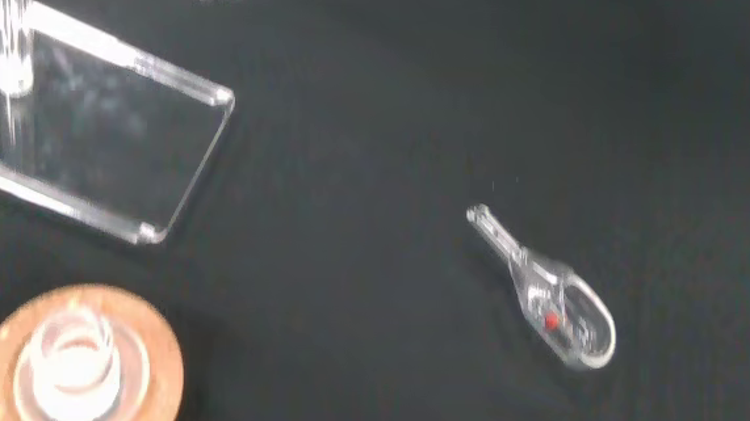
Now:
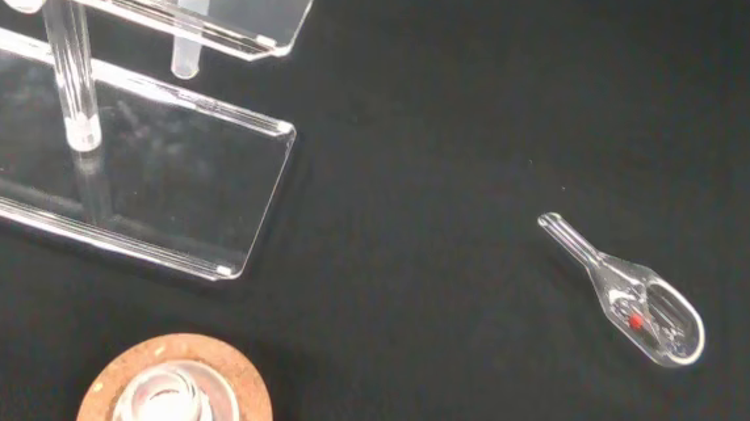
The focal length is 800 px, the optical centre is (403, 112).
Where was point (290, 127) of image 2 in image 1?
[229, 96]
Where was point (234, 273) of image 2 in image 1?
[157, 236]
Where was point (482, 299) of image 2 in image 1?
[405, 285]
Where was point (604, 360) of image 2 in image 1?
[518, 354]
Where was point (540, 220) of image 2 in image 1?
[468, 214]
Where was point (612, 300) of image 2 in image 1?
[530, 298]
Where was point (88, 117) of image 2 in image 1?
[22, 59]
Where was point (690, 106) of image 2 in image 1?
[620, 123]
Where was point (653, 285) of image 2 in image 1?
[571, 286]
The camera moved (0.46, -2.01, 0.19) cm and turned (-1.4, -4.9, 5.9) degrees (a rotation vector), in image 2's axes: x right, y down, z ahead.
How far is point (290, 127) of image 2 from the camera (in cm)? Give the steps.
Match in image 1: (229, 96)
Lens distortion: small
With the camera's turn undone = (229, 96) rotated by (1.4, 4.9, -5.9) degrees = (298, 91)
Parallax in y = 91 - 127 = -36 px
Pixels from centre = 91 - 112 = -21 px
Depth = (focal length * move down - pixels from centre * move ahead) / parallax = (800 * (-2.01) - (-21) * 0.19) / (-36) = (-1608 - (-3.99)) / (-36) = -1604.01 / (-36) = 44.6 cm
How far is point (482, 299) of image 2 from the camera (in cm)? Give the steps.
Match in image 1: (405, 285)
Lens distortion: small
With the camera's turn undone = (405, 285) rotated by (1.4, 4.9, -5.9) degrees = (490, 261)
Parallax in y = 261 - 299 = -38 px
Pixels from centre = 261 - 112 = 149 px
Depth = (focal length * move down - pixels from centre * move ahead) / parallax = (800 * (-2.01) - 149 * 0.19) / (-38) = (-1608 - 28.31) / (-38) = -1636.31 / (-38) = 43.1 cm
